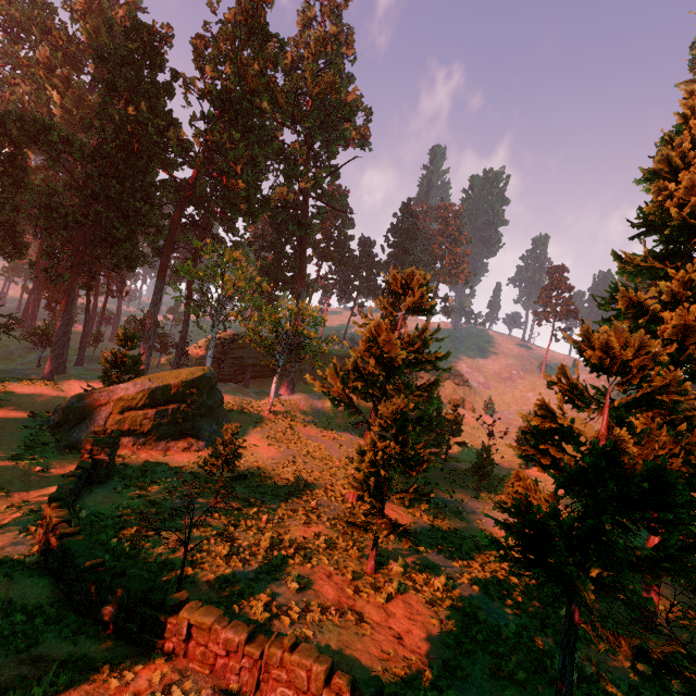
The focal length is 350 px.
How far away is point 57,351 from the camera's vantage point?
3038 centimetres

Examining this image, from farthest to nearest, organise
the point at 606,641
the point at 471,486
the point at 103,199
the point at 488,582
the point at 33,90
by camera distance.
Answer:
the point at 33,90 > the point at 103,199 > the point at 471,486 > the point at 488,582 > the point at 606,641

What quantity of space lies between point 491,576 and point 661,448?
10437 mm

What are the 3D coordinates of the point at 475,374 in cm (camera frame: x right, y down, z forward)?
(2795, 583, 7612)

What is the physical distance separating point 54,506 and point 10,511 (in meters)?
3.78

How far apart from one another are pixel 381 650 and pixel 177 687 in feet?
15.2

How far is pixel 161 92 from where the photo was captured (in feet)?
119

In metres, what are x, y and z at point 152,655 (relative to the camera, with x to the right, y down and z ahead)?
(-4.01, 6.31, 7.14)

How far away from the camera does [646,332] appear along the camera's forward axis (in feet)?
56.4

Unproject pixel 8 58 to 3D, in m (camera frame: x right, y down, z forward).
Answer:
(-51.61, -44.01, 52.84)

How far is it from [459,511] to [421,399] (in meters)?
10.2

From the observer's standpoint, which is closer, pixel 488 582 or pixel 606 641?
pixel 606 641

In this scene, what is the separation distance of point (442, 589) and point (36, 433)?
21.7m

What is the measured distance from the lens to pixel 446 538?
60.1 feet

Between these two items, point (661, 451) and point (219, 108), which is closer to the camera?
point (661, 451)

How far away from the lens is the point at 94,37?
5503 centimetres

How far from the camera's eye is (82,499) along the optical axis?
44.0 ft

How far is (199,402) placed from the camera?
22.2 m

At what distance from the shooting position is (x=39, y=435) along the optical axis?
61.5 feet

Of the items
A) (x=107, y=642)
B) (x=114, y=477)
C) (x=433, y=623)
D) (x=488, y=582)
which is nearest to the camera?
(x=107, y=642)

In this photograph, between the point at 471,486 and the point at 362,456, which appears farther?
the point at 471,486

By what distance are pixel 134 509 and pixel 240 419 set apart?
506 inches

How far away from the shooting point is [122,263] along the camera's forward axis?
105ft
